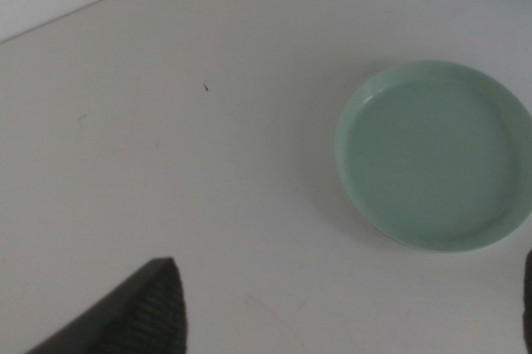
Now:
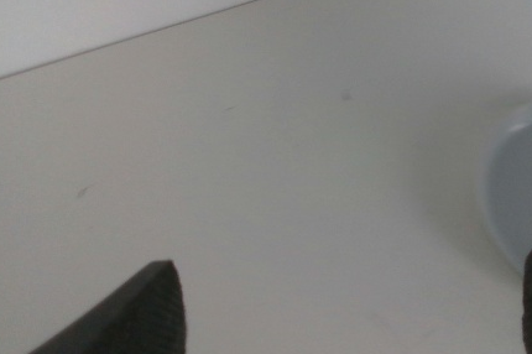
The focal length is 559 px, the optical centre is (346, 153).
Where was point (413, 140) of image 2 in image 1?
[275, 120]
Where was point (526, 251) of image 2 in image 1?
[388, 208]
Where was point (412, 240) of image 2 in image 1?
[283, 216]
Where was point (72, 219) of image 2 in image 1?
out of view
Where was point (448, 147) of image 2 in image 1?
[309, 123]
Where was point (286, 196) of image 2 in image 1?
[153, 193]
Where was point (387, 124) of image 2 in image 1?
[248, 108]
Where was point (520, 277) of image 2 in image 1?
[386, 233]
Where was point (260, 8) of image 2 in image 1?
[103, 7]
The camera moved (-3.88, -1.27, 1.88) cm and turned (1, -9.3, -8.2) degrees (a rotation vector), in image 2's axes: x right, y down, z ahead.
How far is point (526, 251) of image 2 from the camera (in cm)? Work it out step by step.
Match in image 1: (388, 208)
Lens distortion: small
Without the rotation = (388, 208) rotated by (-1, 9.3, 8.2) degrees = (472, 232)
Parallax in x = 472 - 526 = -54 px
Pixels from centre = 472 - 346 = 126 px
Depth = (focal length * move right - pixels from centre * move ahead) / parallax = (559 * (-3.88) - 126 * 1.88) / (-54) = (-2168.92 - 236.88) / (-54) = -2405.8 / (-54) = 44.6 cm
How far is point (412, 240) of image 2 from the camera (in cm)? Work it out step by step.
Match in image 1: (283, 216)
Lens distortion: small
Without the rotation = (283, 216) rotated by (-1, 9.3, 8.2) degrees = (365, 222)
Parallax in x = 365 - 412 = -47 px
Pixels from centre = 365 - 346 = 19 px
Depth = (focal length * move right - pixels from centre * move ahead) / parallax = (559 * (-3.88) - 19 * 1.88) / (-47) = (-2168.92 - 35.72) / (-47) = -2204.64 / (-47) = 46.9 cm
